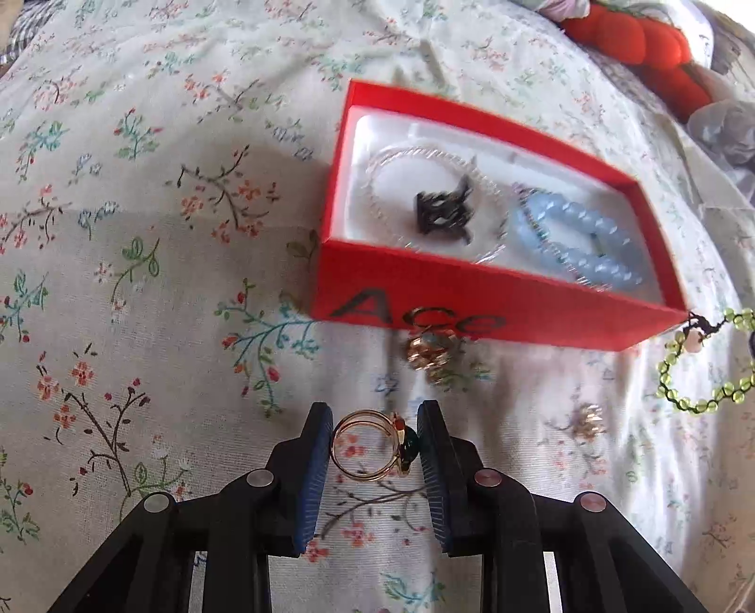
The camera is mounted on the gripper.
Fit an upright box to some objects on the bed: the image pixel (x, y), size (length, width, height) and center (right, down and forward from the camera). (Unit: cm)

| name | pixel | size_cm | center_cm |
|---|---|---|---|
| red box | [357, 283] | [17.8, 9.8, 6.4] | [6.6, -3.6, 15.1] |

